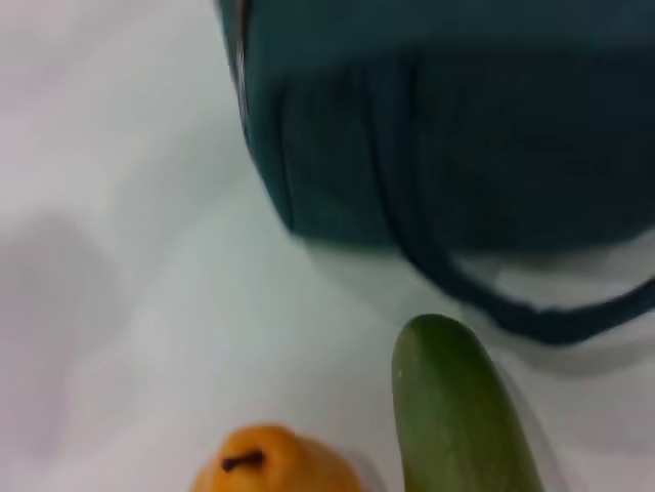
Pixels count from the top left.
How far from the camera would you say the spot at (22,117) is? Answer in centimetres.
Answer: 51.1 cm
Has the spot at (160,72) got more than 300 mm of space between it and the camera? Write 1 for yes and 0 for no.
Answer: 1
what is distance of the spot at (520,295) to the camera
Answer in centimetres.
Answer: 32.3 cm
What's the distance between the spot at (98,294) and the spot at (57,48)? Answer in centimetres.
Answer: 29.2 cm
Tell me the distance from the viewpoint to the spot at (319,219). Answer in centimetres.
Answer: 32.5 cm
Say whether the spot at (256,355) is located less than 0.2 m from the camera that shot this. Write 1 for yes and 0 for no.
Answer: 0
